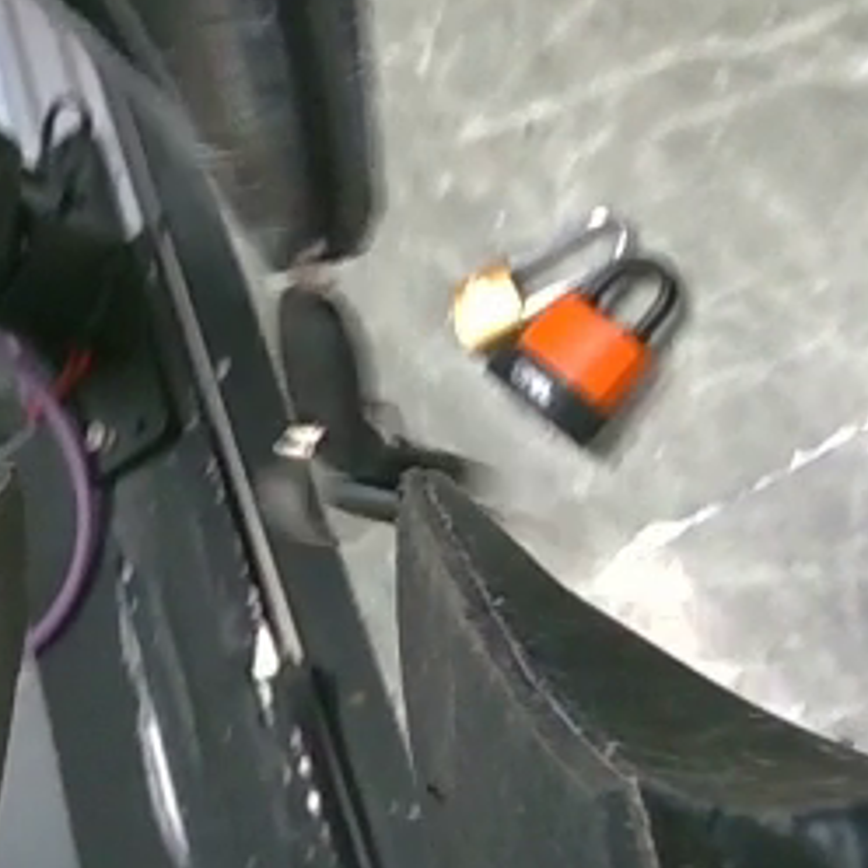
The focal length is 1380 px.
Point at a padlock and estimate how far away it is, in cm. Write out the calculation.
Position in the image: (575, 362)
Opposite edges: (535, 407), (662, 262)
Size in pixels = sqrt((662 - 535)^2 + (407 - 262)^2) = 193 px
True size: about 7.2 cm
Depth = focal length * true size / size in pixels = 1380 * 7.2 / 193 = 51.5 cm
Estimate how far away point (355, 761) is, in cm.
51.3
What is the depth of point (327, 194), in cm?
16.2
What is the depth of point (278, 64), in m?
0.156
